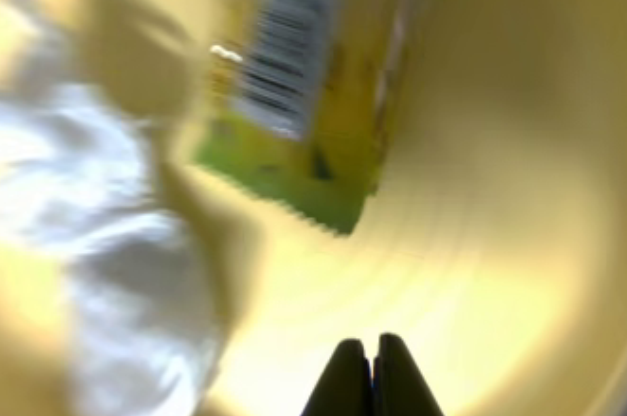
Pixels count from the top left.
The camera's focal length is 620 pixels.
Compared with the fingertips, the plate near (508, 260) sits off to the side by 3.6cm to the right.
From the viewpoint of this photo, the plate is 14.9cm away.
